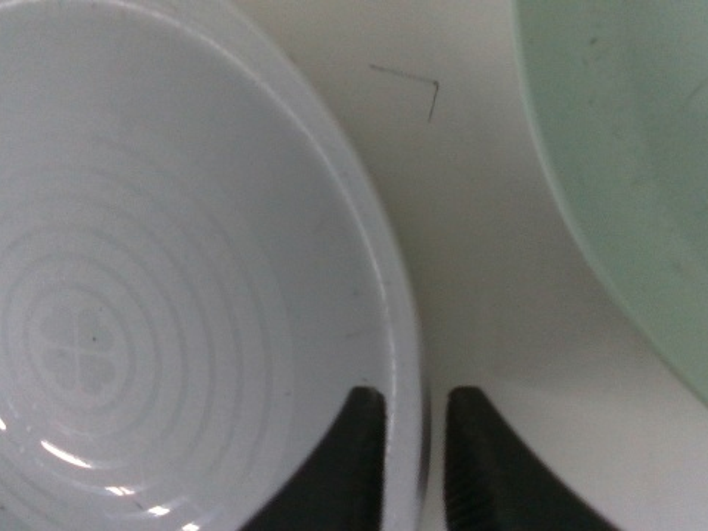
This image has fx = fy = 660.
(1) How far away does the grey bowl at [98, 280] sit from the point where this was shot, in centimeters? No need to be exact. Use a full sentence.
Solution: In this image, the depth of the grey bowl at [98, 280] is roughly 15 centimeters.
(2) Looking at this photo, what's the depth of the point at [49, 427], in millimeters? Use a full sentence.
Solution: The camera is separated from the point at [49, 427] by 161 millimeters.
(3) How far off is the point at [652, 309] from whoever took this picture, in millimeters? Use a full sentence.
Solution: Seen from the camera, the point at [652, 309] lies at a depth of 118 millimeters.
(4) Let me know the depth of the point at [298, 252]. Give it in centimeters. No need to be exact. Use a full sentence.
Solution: The camera is separated from the point at [298, 252] by 13 centimeters.
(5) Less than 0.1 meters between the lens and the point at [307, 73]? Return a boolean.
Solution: false
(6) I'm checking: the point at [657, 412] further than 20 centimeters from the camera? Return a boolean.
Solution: false
